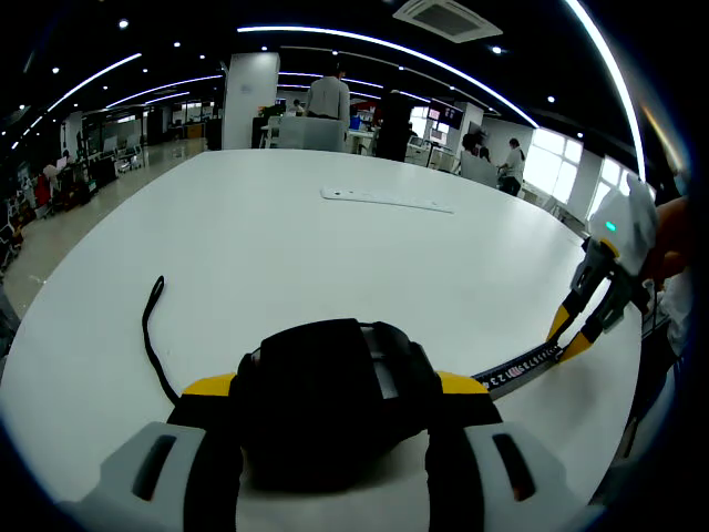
How big is the depth gap between the spot at pixel 443,143 and the spot at pixel 157,264 (m)? Use a full sentence.
Answer: The depth of the spot at pixel 443,143 minus the depth of the spot at pixel 157,264 comes out to 2.93 m.
How far back from the lens is the spot at pixel 243,244 (m)? Use a full sentence.
Answer: In camera coordinates, the spot at pixel 243,244 has a depth of 0.25 m.
Depth ordering question: the black tape measure case at 332,409 in front of the spot at pixel 296,91 relative to the camera? True or false?
Answer: True
depth of the spot at pixel 306,292
Answer in m. Use a full sentence.
Answer: The spot at pixel 306,292 is at a depth of 0.21 m.
How far is the spot at pixel 398,173 to the black tape measure case at 332,409 (m)? Use a full sentence.
Answer: The spot at pixel 398,173 and the black tape measure case at 332,409 are 0.79 m apart.
Determine whether the spot at pixel 398,173 is positioned at a distance of less than 0.5 m from the camera. True or false?
Answer: False
